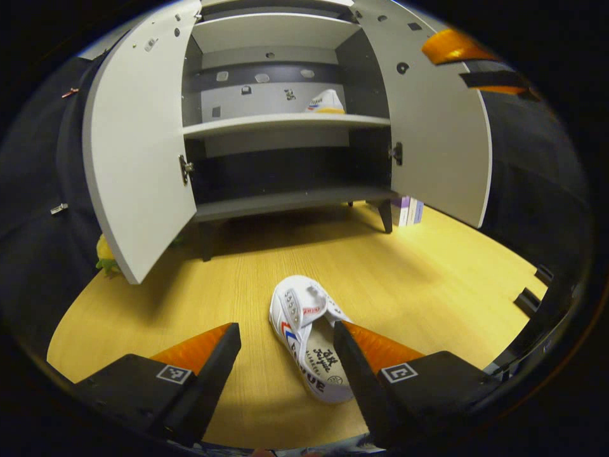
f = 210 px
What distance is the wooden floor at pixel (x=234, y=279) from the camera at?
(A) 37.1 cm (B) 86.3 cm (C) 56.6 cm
A
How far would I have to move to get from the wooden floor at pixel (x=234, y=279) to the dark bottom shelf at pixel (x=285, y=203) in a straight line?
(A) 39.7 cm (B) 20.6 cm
B
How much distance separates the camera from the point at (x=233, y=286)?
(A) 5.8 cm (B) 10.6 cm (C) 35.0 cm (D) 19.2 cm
C
